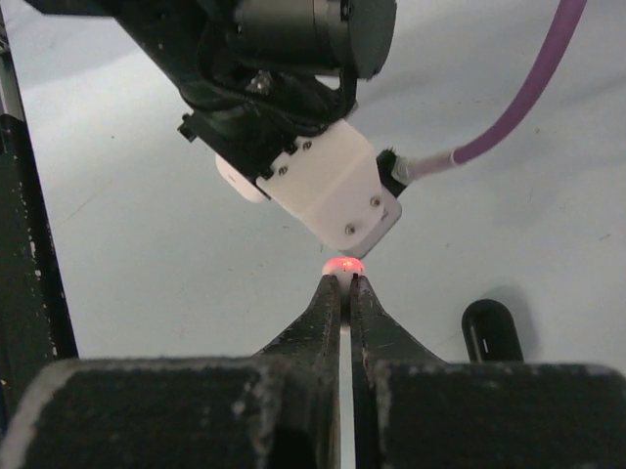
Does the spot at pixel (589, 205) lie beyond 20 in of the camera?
No.
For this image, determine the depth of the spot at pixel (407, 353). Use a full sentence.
From where the picture was taken, the spot at pixel (407, 353) is about 3.1 in away.
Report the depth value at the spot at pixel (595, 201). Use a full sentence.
The spot at pixel (595, 201) lies at roughly 12.9 in from the camera.
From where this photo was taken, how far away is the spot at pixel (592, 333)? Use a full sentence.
In this image, the depth of the spot at pixel (592, 333) is roughly 12.3 in.
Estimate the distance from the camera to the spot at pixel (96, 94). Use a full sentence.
Along the camera's viewing axis, the spot at pixel (96, 94) is 17.5 in out.
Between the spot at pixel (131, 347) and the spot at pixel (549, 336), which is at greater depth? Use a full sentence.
Comparing how far the spot at pixel (131, 347) and the spot at pixel (549, 336) are from the camera, the farther is the spot at pixel (131, 347).
